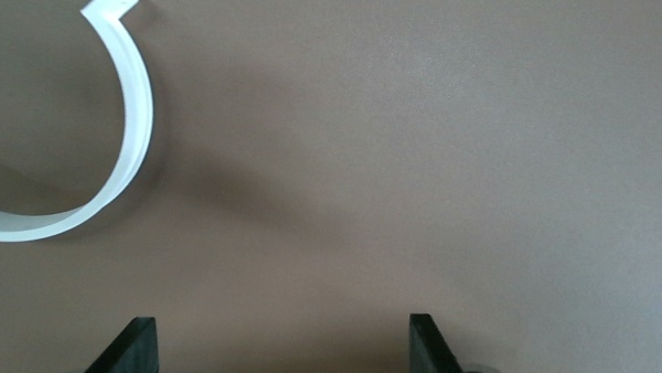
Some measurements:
**Question:** fingertips to the white curved strip near 126,149, forward component along the approach axis only? Use cm.
**Answer:** The axial distance from the jaws to the white curved strip near 126,149 is 9.1 cm.

**Question:** The white curved strip near 126,149, left of the hand or right of it?
**Answer:** Horizontally, the white curved strip near 126,149 is offset from the gripper to the left.

**Question:** From the wrist camera's point of view, how high or low is the white curved strip near 126,149 relative to the gripper's aim? Use cm.
**Answer:** In the eye-in-hand camera, the up/down gap between the gripper's aim and the white curved strip near 126,149 is 6.3 cm up.

